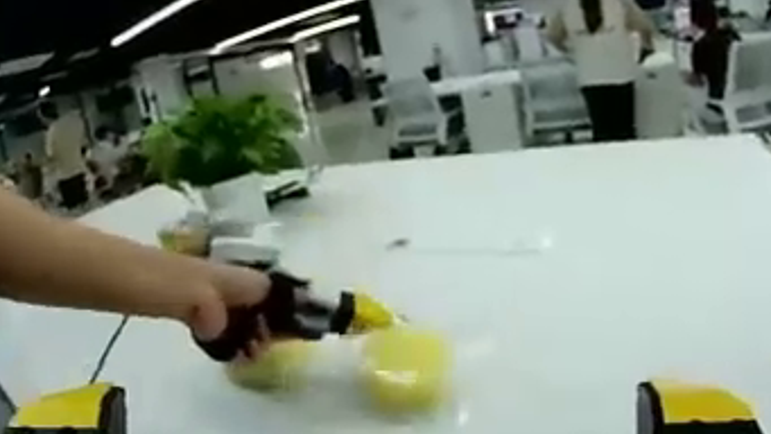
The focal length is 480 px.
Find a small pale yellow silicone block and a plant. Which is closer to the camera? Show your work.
Small pale yellow silicone block: pixel (408, 360), depth ≈ 41.3 cm
Plant: pixel (222, 139), depth ≈ 97.4 cm
Comparison: 41.3 < 97.4
Closer to the camera: small pale yellow silicone block
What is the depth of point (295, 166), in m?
1.09
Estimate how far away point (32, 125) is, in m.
4.72
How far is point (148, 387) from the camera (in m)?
0.50
